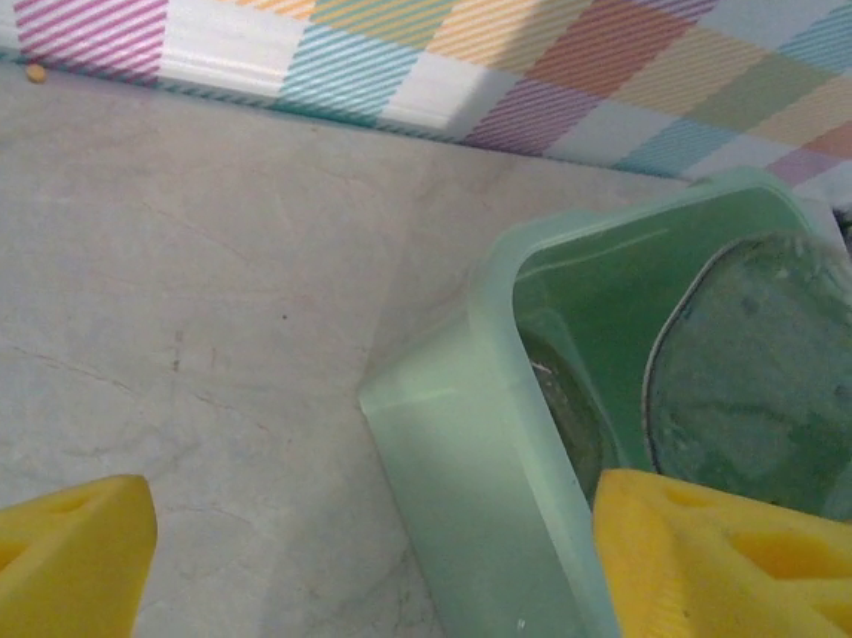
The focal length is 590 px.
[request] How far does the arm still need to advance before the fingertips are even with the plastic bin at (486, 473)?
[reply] 13.4cm from the fingertips.
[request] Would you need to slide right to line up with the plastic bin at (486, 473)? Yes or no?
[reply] Yes.
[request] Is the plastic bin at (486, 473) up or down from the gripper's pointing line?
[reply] You'd move down.
